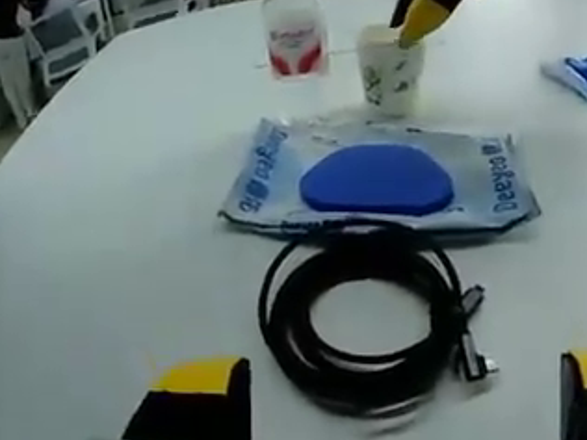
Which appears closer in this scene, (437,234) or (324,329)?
(324,329)

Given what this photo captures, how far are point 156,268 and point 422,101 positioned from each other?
306 millimetres

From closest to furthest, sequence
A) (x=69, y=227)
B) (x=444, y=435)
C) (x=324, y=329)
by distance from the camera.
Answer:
(x=444, y=435) < (x=324, y=329) < (x=69, y=227)

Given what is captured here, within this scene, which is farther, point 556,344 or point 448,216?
point 448,216

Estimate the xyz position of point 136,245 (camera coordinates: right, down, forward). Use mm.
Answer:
(-128, 22, 297)

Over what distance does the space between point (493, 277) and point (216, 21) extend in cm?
86.6

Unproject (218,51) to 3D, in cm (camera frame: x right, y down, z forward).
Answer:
(-14.5, -28.5, 63.5)

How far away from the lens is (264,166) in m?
0.306

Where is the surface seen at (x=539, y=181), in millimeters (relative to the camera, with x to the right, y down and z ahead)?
(190, -29, 261)

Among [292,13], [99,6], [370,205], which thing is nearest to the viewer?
[370,205]

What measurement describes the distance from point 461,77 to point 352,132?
19.7cm

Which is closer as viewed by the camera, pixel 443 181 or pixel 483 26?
pixel 443 181

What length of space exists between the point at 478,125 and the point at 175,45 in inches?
25.58

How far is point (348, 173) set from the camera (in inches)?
11.37

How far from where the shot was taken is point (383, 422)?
0.167 metres

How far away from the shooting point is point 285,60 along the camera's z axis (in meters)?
0.312

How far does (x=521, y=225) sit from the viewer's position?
0.233m

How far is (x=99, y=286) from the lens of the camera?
10.70 inches

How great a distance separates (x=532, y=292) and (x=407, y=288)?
7.5cm

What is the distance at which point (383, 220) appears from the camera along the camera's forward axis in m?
0.253

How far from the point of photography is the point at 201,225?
0.985ft

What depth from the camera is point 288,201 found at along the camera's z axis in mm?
288

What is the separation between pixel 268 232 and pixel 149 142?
22.8 cm
